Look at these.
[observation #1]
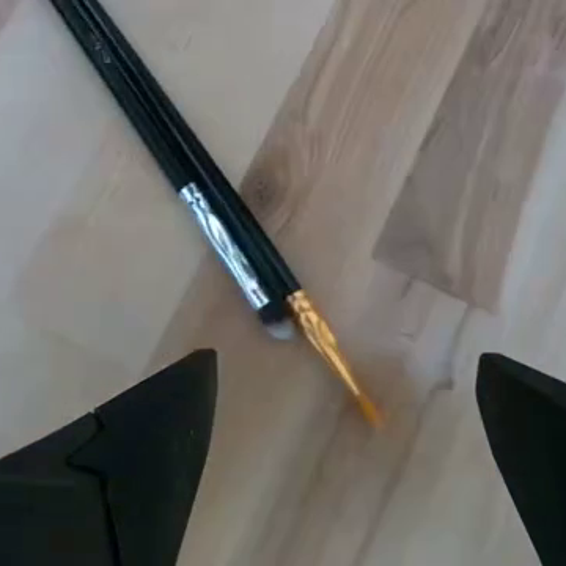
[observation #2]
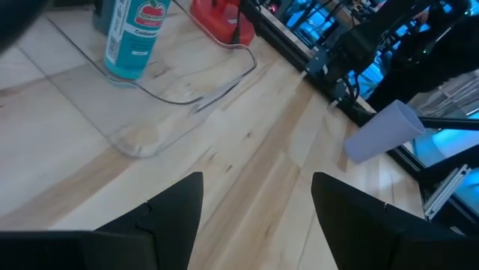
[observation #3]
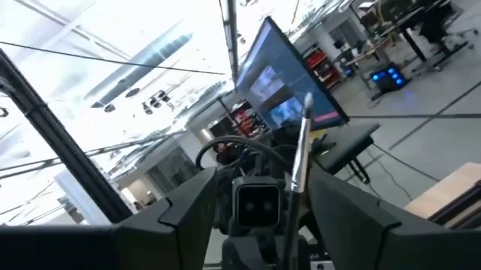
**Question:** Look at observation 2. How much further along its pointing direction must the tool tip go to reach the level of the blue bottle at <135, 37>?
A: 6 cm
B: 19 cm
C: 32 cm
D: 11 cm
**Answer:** B

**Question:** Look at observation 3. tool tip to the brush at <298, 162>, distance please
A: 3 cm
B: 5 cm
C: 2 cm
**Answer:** A

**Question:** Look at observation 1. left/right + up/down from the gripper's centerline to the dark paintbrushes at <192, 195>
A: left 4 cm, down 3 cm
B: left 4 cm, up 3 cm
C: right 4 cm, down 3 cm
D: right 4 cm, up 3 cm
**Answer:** B

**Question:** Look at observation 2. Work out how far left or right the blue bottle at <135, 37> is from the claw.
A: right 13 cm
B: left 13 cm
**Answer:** B

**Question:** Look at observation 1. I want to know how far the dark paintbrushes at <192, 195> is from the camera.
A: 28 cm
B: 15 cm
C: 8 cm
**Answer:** B

